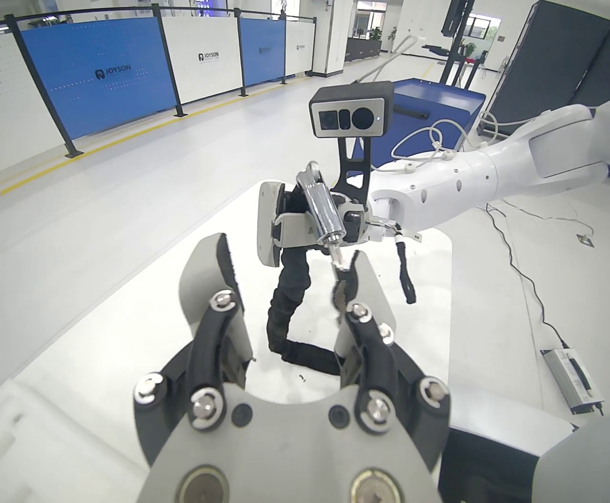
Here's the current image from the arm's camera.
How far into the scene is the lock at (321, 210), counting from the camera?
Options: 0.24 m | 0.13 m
0.13 m
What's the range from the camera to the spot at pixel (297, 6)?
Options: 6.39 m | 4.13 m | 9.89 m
4.13 m
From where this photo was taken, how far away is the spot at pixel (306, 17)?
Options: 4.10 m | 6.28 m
4.10 m
